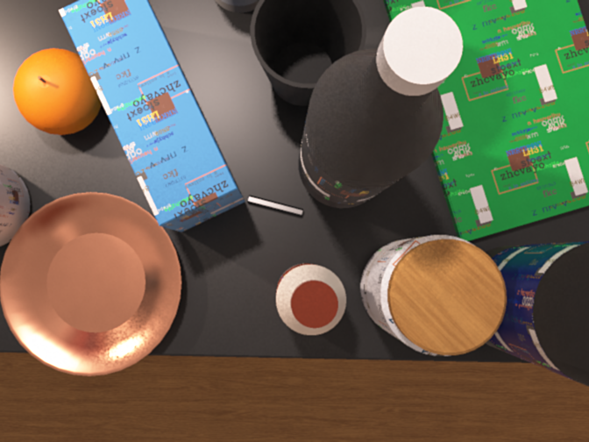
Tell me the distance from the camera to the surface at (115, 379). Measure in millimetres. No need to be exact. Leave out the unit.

1397

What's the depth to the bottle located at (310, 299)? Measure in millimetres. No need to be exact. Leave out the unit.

395

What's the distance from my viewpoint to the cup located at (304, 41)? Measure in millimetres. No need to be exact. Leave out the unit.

541

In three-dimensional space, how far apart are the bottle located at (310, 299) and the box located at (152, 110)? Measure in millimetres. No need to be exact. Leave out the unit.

173

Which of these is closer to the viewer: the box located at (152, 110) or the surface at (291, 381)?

box located at (152, 110)

